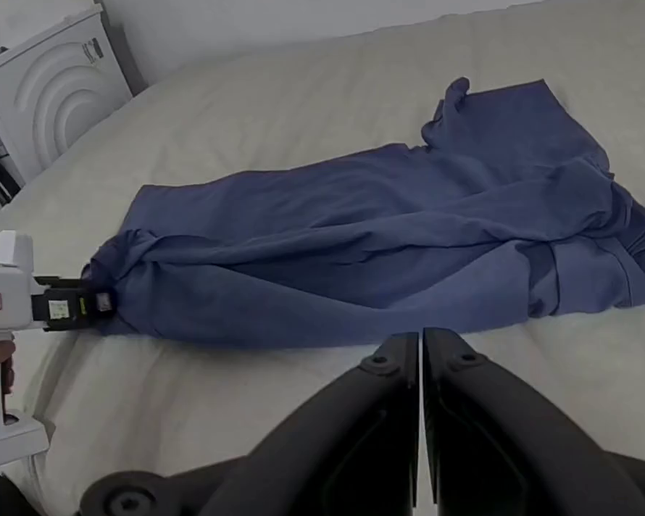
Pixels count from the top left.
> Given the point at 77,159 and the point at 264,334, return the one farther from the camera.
The point at 77,159
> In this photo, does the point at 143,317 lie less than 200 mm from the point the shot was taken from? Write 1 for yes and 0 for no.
0
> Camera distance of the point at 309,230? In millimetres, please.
395 mm
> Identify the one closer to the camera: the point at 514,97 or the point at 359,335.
The point at 359,335
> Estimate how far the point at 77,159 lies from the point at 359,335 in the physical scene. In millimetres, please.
906 mm
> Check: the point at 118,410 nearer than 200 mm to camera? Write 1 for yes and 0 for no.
0
